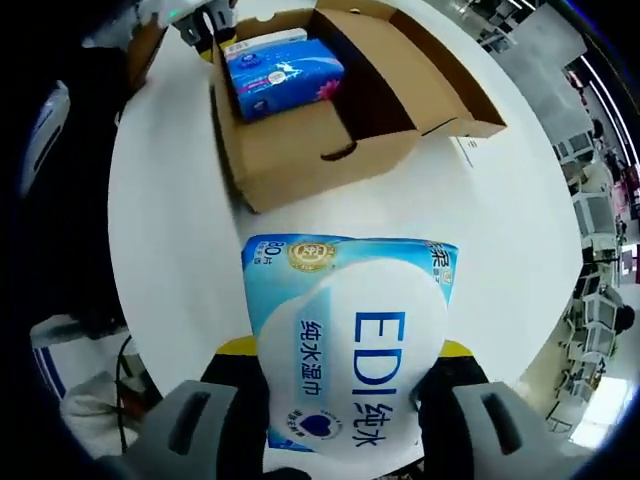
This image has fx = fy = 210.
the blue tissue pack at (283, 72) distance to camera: 0.177 m
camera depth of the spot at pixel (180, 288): 0.193 m
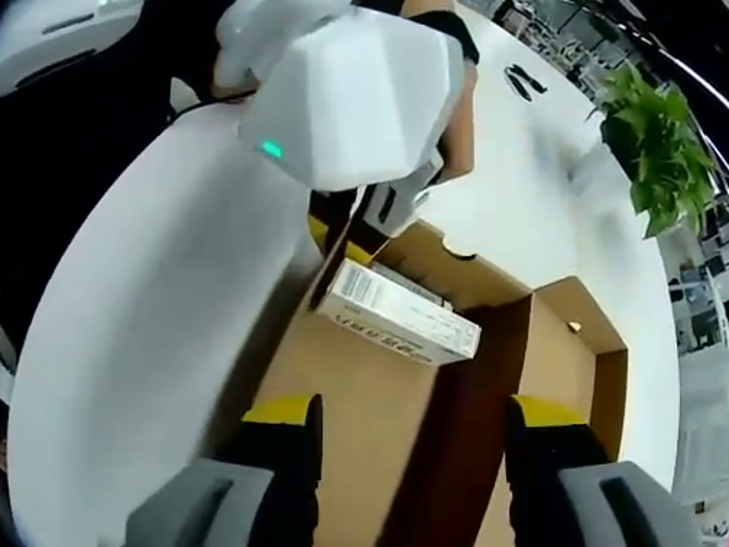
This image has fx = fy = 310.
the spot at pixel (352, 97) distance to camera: 0.084 m
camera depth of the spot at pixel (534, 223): 0.408 m
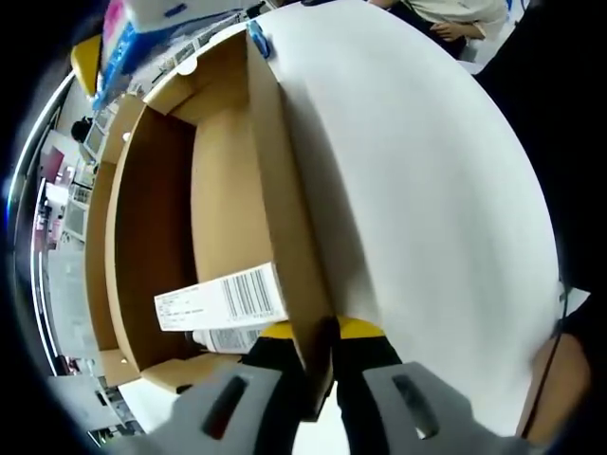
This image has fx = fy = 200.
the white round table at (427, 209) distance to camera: 0.143 m
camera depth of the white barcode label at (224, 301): 0.095 m
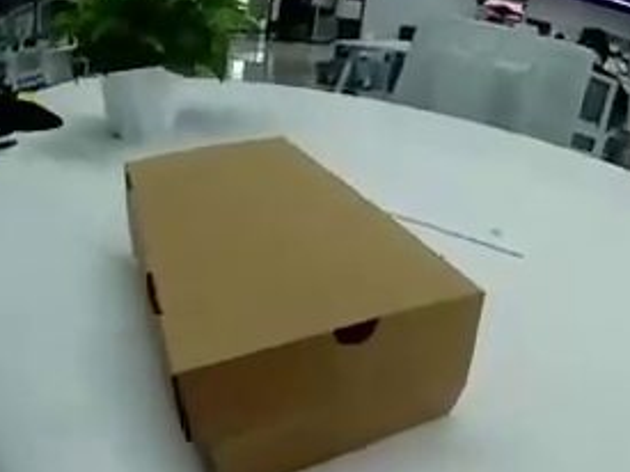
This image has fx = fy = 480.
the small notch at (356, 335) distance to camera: 0.213 m
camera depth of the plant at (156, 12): 0.734 m
